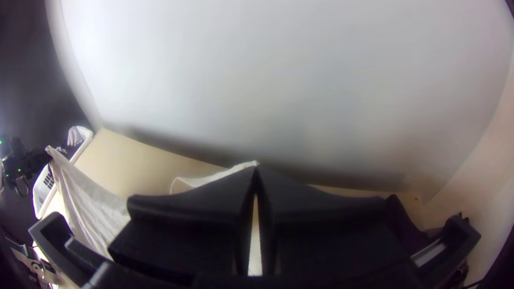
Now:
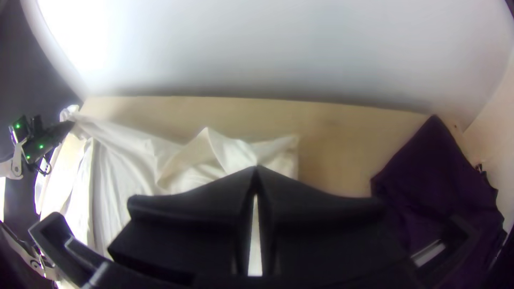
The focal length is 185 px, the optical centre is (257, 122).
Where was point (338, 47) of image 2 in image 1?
[327, 139]
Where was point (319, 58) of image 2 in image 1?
[312, 145]
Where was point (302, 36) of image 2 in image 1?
[301, 129]
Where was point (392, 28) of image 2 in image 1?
[372, 126]
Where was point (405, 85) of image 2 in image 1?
[380, 164]
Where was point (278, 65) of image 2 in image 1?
[279, 146]
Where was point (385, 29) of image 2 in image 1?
[366, 127]
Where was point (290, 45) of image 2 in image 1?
[291, 134]
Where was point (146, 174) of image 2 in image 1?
hidden
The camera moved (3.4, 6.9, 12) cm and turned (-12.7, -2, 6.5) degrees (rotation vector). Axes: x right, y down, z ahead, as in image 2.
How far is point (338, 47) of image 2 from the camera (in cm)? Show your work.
In image 1: (327, 139)
Lens distortion: too large to triangulate
Depth ≈ 31.1 cm
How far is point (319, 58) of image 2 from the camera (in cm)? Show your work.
In image 1: (312, 145)
Lens distortion: too large to triangulate
Depth ≈ 34.2 cm
